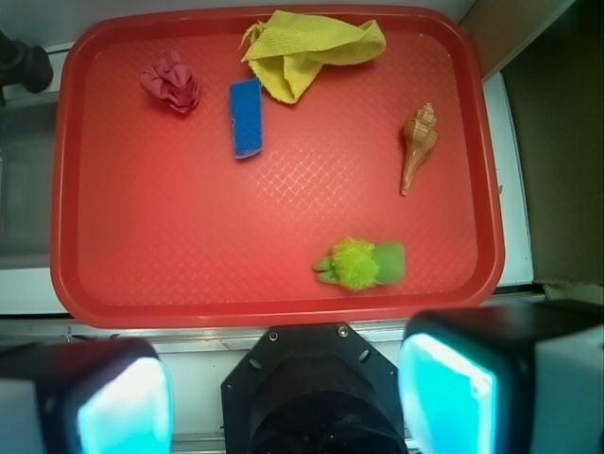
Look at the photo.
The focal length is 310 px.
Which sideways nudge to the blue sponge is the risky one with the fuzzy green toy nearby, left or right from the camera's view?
Right.
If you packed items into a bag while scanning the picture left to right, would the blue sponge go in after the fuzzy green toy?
No.
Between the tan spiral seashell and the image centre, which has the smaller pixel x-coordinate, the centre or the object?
The centre.
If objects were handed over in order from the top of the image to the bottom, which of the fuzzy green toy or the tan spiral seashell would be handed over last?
The fuzzy green toy.
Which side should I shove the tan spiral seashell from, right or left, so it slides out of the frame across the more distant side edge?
Right.
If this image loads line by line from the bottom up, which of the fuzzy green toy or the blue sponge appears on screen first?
The fuzzy green toy.
